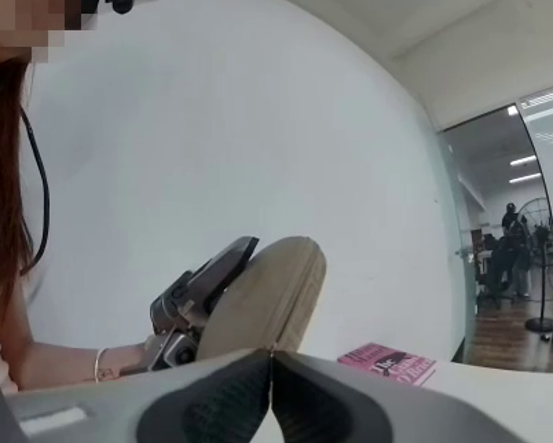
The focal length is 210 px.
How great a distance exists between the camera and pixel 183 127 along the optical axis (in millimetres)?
481

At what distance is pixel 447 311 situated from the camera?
1212 millimetres

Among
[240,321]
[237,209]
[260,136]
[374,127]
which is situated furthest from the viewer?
[374,127]

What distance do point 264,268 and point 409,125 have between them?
6.035ft

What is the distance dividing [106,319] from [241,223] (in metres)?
0.36

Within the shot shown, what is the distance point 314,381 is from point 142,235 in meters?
0.43

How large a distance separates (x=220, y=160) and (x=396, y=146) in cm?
113.9

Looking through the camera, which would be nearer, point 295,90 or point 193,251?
point 193,251

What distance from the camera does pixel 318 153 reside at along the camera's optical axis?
0.73 metres

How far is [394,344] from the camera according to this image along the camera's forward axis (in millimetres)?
747

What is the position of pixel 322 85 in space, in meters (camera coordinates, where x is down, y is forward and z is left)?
(-0.623, 0.871, -0.209)

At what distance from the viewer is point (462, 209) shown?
73.44 inches

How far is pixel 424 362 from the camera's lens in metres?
0.44

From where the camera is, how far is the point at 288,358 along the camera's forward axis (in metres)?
0.09

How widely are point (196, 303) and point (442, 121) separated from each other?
3.11 metres

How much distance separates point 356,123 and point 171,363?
1.11m

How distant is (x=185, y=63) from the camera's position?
1.717 ft

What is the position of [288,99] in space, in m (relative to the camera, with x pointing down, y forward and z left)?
(-0.446, 0.716, -0.043)

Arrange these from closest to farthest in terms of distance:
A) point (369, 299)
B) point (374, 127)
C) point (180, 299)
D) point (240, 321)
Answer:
point (240, 321) → point (180, 299) → point (369, 299) → point (374, 127)

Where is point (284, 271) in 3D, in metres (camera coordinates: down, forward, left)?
(0.038, 0.152, -0.006)

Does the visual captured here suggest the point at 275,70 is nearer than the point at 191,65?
No

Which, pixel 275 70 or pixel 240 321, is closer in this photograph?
pixel 240 321

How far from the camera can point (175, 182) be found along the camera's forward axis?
0.44m
